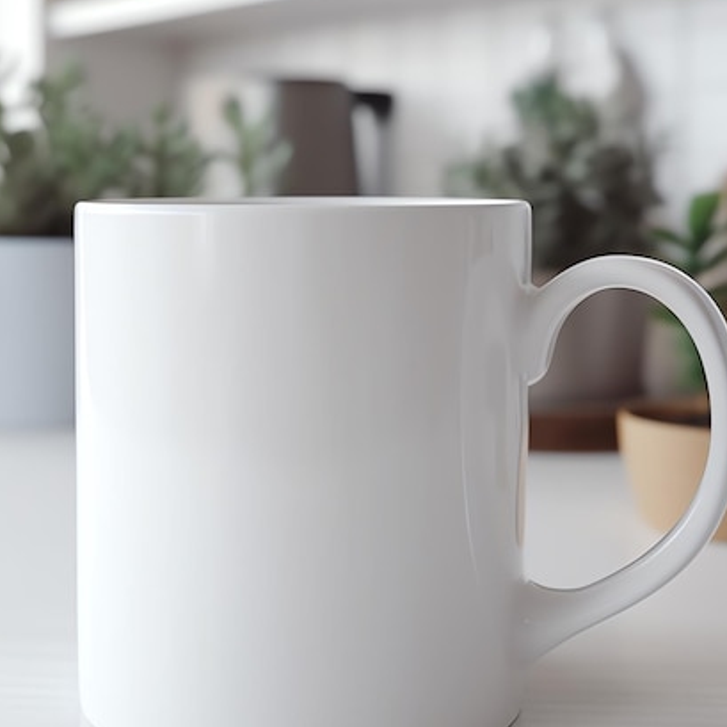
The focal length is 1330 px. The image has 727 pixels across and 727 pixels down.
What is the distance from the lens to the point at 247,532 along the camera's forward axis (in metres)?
0.33

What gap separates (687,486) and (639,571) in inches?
10.0

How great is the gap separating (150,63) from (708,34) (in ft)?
2.39

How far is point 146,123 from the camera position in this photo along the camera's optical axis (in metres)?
1.57

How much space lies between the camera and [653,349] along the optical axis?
1.05 metres

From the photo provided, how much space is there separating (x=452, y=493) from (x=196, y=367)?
0.07m

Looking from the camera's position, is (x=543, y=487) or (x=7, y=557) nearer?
(x=7, y=557)

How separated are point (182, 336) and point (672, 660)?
20 centimetres

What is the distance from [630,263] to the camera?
13.5 inches

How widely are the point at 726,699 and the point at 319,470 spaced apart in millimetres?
158

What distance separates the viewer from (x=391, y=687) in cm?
33

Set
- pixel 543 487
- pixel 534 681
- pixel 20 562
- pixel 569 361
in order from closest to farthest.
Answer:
pixel 534 681
pixel 20 562
pixel 543 487
pixel 569 361

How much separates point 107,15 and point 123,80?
160mm

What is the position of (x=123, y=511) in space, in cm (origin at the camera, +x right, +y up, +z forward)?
(-6, -4, 34)

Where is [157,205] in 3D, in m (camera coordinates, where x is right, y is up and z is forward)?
(-0.05, 0.04, 0.33)

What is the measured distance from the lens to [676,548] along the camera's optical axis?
1.14 ft

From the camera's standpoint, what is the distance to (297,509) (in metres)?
0.32

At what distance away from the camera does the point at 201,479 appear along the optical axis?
0.33 meters

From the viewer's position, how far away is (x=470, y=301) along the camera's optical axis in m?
0.34

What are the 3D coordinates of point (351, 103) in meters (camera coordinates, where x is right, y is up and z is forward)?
(-0.01, 0.23, 1.20)

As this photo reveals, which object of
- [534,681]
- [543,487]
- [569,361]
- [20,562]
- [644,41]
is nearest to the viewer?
[534,681]

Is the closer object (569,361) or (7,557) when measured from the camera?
(7,557)
